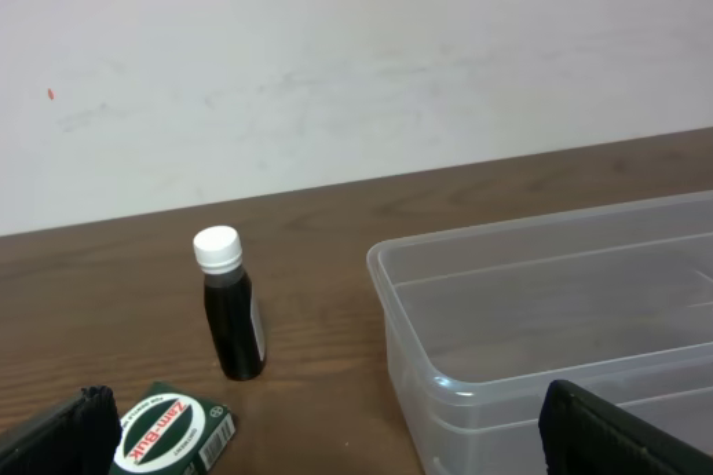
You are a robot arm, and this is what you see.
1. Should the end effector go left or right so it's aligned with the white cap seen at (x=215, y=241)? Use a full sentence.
With respect to the fingers, the white cap seen at (x=215, y=241) is located on the left.
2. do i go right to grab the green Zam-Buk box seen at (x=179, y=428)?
No
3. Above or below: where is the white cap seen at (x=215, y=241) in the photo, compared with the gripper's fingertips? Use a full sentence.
The white cap seen at (x=215, y=241) appears above the gripper's fingertips in the photo.
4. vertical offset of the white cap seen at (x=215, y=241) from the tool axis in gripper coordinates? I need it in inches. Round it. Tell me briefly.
Move 2in down.
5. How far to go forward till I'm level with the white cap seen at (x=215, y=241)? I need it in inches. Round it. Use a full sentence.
The axial distance from the jaws to the white cap seen at (x=215, y=241) is 8in.
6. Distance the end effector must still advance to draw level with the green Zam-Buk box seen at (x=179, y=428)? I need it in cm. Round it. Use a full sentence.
The fingertips would draw level with the green Zam-Buk box seen at (x=179, y=428) after a forward move of 13cm.
